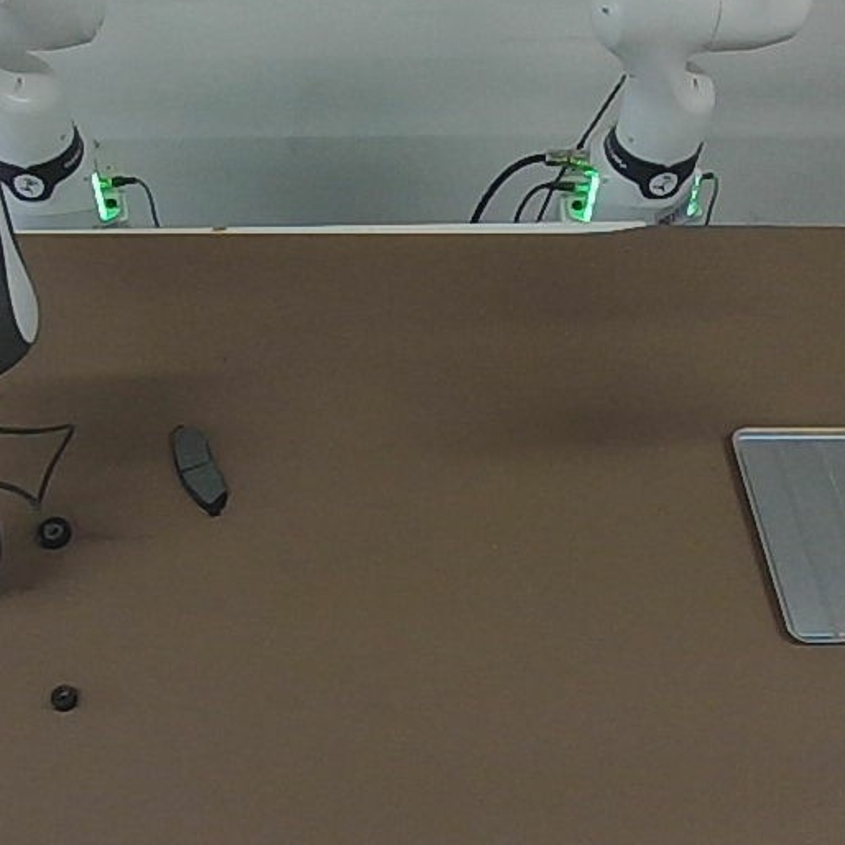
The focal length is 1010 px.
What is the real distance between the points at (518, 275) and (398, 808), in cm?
64.4
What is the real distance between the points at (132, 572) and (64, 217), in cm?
57.7
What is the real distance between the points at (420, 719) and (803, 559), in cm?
41.2
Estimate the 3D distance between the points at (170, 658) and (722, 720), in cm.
49.7
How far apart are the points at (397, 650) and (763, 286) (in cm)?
64.1
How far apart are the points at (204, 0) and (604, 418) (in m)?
1.038
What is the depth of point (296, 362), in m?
1.127
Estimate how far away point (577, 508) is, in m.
1.019
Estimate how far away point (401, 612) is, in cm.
94.8
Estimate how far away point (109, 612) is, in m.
0.944
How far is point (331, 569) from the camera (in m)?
0.974
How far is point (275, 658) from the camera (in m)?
0.919
